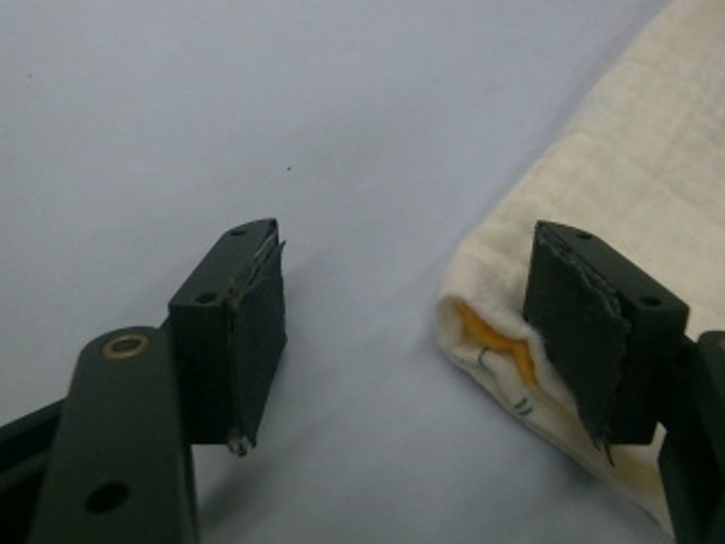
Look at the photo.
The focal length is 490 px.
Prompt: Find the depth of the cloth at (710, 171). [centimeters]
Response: ~12.1 centimeters

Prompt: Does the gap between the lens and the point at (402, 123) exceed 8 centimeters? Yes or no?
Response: Yes

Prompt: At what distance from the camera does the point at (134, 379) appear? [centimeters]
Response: ~6.3 centimeters

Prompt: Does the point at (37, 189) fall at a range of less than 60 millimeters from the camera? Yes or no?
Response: No

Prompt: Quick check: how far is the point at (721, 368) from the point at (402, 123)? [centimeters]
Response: ~9.7 centimeters

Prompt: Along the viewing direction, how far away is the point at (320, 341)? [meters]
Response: ~0.107 meters

